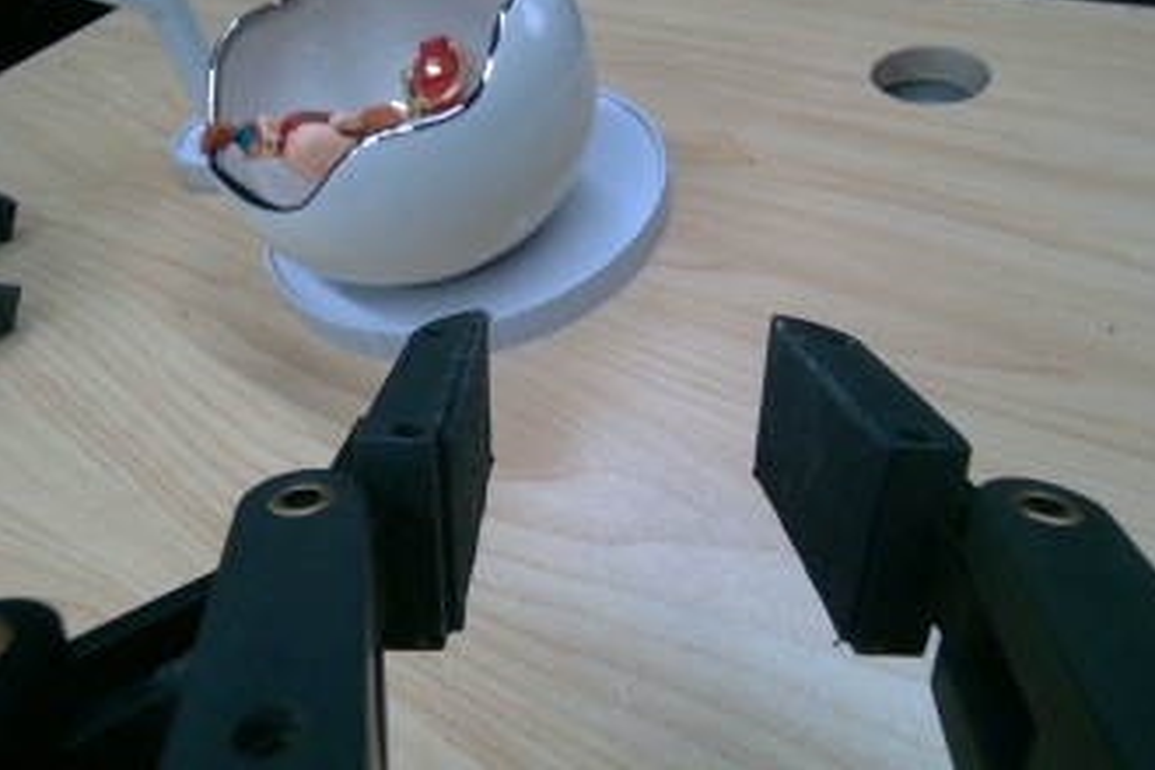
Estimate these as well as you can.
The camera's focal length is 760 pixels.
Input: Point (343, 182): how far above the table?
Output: 81 mm.
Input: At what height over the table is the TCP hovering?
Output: 108 mm.
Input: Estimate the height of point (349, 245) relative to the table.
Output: 57 mm.
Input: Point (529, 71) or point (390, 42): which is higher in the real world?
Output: Point (529, 71).
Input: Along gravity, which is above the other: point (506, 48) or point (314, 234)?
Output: Point (506, 48).
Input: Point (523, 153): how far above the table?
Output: 70 mm.
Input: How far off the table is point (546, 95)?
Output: 82 mm.
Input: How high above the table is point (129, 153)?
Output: 0 mm.
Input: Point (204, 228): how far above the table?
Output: 0 mm.
